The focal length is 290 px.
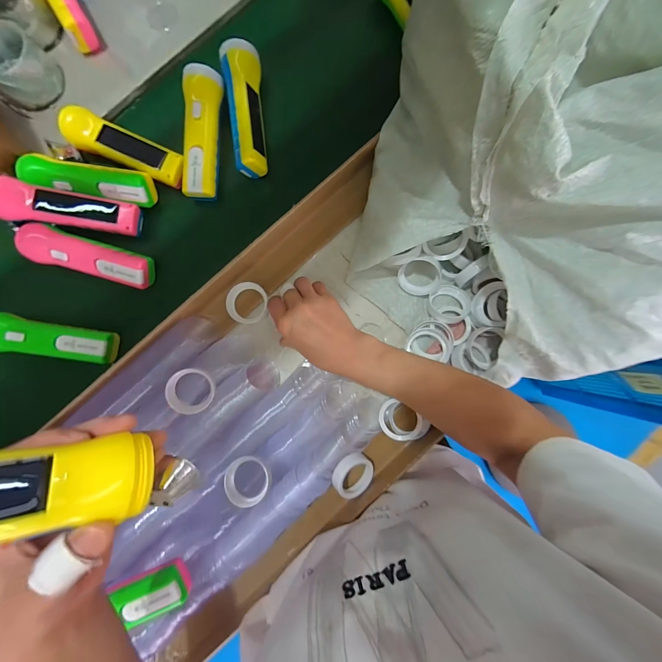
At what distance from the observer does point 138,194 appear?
38.8 centimetres

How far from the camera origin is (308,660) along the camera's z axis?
18.4cm

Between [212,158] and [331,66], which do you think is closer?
[212,158]

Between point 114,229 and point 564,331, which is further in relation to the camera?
point 114,229

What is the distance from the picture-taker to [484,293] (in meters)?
0.366

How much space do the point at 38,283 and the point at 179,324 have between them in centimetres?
29.2

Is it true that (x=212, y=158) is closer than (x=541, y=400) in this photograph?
Yes

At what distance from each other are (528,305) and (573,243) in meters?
0.066

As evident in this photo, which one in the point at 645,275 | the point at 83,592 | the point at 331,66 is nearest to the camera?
the point at 83,592

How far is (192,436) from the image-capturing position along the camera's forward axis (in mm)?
364

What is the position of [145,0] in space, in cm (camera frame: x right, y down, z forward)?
(-27.7, -49.5, 42.9)

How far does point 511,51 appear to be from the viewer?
0.181 m

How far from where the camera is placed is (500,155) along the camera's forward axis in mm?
237

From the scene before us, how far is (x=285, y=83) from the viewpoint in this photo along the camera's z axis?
472 mm

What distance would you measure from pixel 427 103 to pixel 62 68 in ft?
1.774

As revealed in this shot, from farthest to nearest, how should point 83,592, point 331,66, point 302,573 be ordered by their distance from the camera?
1. point 331,66
2. point 302,573
3. point 83,592

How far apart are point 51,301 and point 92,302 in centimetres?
5.6

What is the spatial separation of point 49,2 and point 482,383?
2.465 feet

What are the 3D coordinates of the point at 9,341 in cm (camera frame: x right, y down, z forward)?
(-40.9, 1.4, 36.4)

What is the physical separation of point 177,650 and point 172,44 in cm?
85.1

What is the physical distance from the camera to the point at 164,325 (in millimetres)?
348

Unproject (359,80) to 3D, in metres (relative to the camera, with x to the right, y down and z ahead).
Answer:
(0.045, -0.396, 0.455)

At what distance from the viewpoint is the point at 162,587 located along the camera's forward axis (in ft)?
1.042
